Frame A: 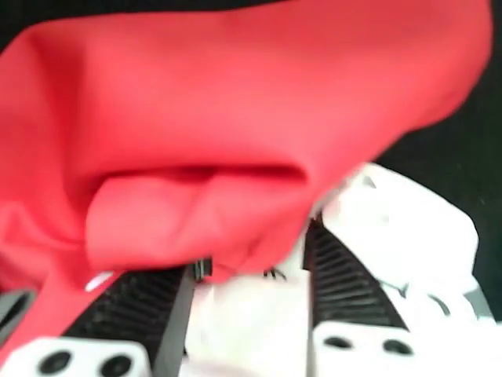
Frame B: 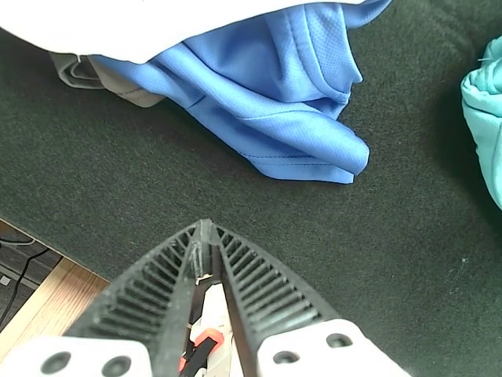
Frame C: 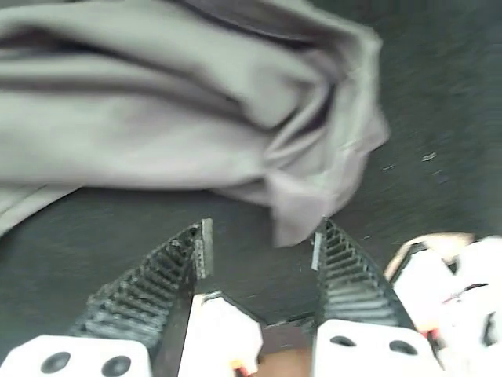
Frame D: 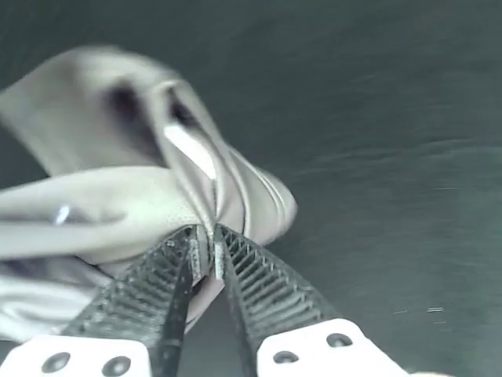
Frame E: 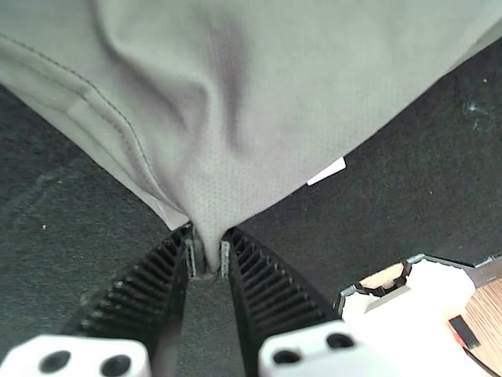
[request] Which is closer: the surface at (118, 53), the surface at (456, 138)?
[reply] surface at (118, 53)
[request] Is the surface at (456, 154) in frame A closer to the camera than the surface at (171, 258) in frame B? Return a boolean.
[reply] False
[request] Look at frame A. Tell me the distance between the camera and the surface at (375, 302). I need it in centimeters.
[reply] 8.8
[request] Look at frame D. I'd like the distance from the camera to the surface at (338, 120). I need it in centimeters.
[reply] 22.6
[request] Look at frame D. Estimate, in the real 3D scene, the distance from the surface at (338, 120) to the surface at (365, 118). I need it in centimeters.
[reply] 1.6
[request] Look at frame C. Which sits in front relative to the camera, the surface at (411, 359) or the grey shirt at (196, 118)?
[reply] surface at (411, 359)
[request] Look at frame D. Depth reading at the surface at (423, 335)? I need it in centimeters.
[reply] 24.4
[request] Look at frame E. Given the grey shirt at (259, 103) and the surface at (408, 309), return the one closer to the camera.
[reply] grey shirt at (259, 103)
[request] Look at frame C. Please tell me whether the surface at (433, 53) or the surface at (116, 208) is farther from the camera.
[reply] surface at (116, 208)
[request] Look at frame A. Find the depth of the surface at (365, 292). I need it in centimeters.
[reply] 9.1
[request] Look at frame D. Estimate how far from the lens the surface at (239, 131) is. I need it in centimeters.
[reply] 23.1
